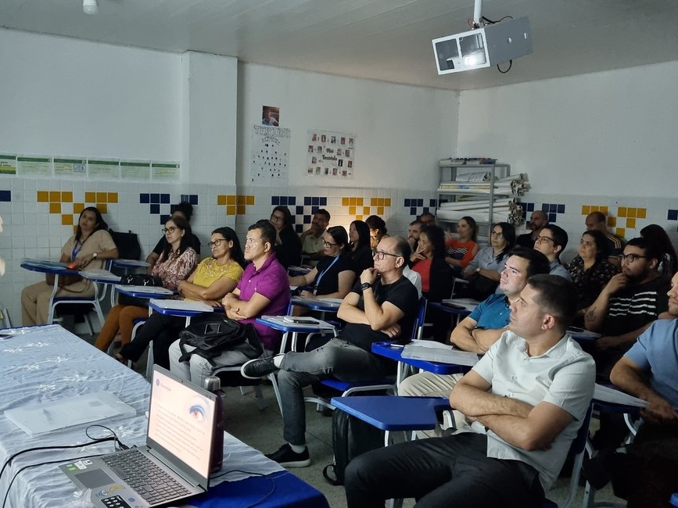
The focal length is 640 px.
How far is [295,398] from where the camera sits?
319cm

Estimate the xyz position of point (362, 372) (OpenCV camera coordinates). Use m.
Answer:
(0.11, 0.58, 3.16)

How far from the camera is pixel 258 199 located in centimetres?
669

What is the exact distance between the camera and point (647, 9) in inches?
170

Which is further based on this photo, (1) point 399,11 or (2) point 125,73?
(2) point 125,73

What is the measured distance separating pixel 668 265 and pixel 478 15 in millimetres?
2872

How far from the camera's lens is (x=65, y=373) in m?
2.29

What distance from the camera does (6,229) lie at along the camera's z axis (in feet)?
17.6

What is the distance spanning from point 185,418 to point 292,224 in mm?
5215

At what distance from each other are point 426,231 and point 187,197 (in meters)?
2.41

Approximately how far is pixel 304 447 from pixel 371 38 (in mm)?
3525

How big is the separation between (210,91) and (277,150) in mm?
1005

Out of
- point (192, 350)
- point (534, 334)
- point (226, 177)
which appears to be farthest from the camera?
point (226, 177)

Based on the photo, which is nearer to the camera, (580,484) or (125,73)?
(580,484)

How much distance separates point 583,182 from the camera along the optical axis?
22.0 feet

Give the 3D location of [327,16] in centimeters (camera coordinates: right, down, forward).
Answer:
(-9, -173, 465)

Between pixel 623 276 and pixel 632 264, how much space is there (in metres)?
0.10

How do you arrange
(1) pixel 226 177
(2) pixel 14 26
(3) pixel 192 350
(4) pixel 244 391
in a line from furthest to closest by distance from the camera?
(1) pixel 226 177 → (2) pixel 14 26 → (4) pixel 244 391 → (3) pixel 192 350

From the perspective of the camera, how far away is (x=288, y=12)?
15.0ft

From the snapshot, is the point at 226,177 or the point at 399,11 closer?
the point at 399,11

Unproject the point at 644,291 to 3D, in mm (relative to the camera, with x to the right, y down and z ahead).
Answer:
(1801, 219, 3860)

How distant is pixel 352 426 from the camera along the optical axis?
278 cm

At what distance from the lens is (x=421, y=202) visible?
791 centimetres
